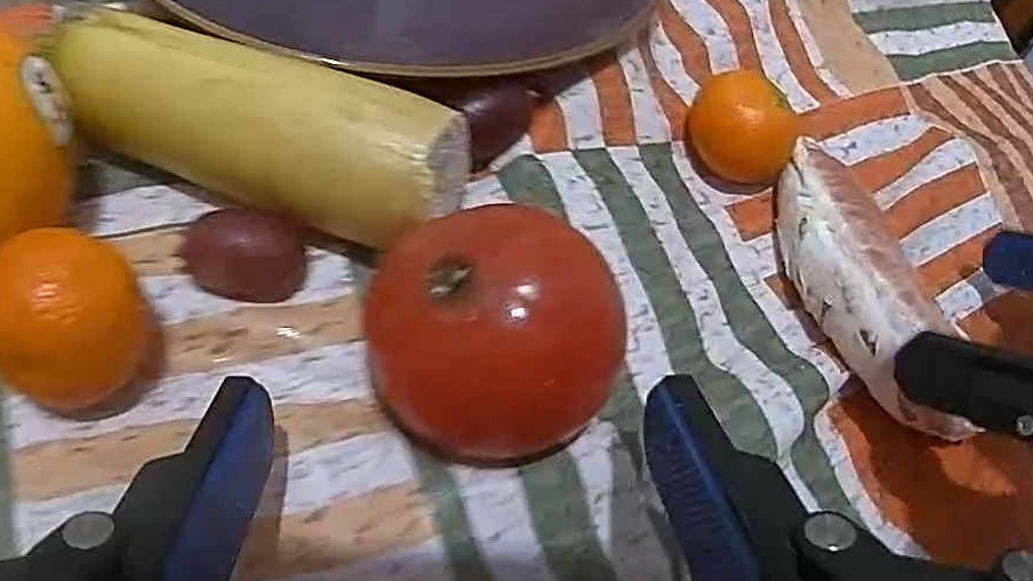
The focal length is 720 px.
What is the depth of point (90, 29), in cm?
15.3
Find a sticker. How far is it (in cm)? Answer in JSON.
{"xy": [42, 83], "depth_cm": 13.2}
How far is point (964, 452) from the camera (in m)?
0.160
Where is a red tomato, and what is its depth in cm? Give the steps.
Location: (496, 336)
Endpoints: (370, 354), (623, 312)
Span in the image = √((623 − 370)² + (354 − 312)²) = 256 px
Physical span ≈ 4.6 cm
Depth = focal length × physical span / span in the image = 720 × 4.6 / 256 = 12.9 cm
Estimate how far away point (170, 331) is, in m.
0.146
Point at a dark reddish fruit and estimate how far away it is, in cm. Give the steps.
Location: (237, 251)
Endpoints: (240, 300), (249, 209)
Span in the image = √((249 − 240)² + (300 − 209)²) = 91 px
Physical span ≈ 2.0 cm
Depth = focal length × physical span / span in the image = 720 × 2.0 / 91 = 15.8 cm
